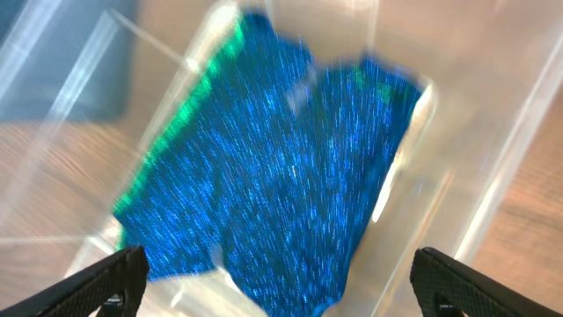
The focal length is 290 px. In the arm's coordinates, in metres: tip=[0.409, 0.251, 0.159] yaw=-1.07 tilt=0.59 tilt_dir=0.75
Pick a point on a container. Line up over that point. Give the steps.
Container: pixel (479, 45)
Spot straight below the gripper: (306, 226)
Gap right in the picture: about 0.152 m
Gap up in the picture: about 0.155 m
Picture right, in the arm's axes = (cos(yaw), sin(yaw)) = (cos(-1.07), sin(-1.07)) = (0.480, -0.877)
Picture up, in the arm's axes = (-sin(yaw), cos(yaw)) = (0.877, 0.480)
Move = gap right * picture right + gap up * picture up = 0.152 * (0.480, -0.877) + 0.155 * (0.877, 0.480) = (0.209, -0.059) m
Goal = tip + move = (0.409, 0.251) + (0.209, -0.059) = (0.618, 0.192) m
Distance to move = sqrt(0.209^2 + (-0.059)^2) = 0.217 m
Lined up already (within 0.02 m)? 0.217 >= 0.02, so no
